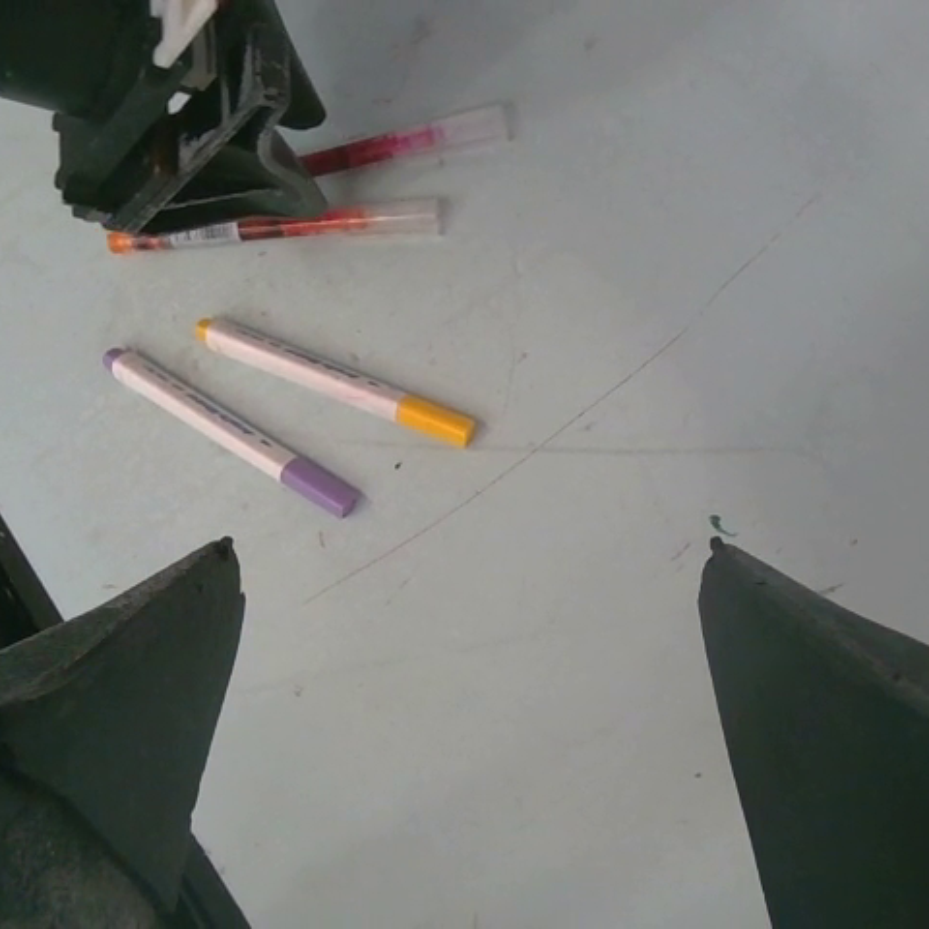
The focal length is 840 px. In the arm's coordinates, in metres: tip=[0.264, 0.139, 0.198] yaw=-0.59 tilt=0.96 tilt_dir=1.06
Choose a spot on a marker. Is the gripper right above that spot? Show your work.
Marker: pixel (297, 473)
Where the gripper would land: (519, 537)
Error right in the image ≈ -0.089 m
Error up in the image ≈ 0.026 m
Image right, in the arm's axes = (cos(yaw), sin(yaw)) = (cos(-0.59), sin(-0.59)) = (0.831, -0.556)
Image up, in the arm's axes = (-sin(yaw), cos(yaw)) = (0.556, 0.831)
Move = error right * image right + error up * image up = -0.089 * (0.831, -0.556) + 0.026 * (0.556, 0.831) = (-0.060, 0.071) m
New position = tip + move = (0.264, 0.139) + (-0.060, 0.071) = (0.204, 0.210) m
Length of the move = sqrt((-0.060)^2 + 0.071^2) = 0.093 m
Lined up (within 0.02 m)? 0.093 >= 0.02, so no
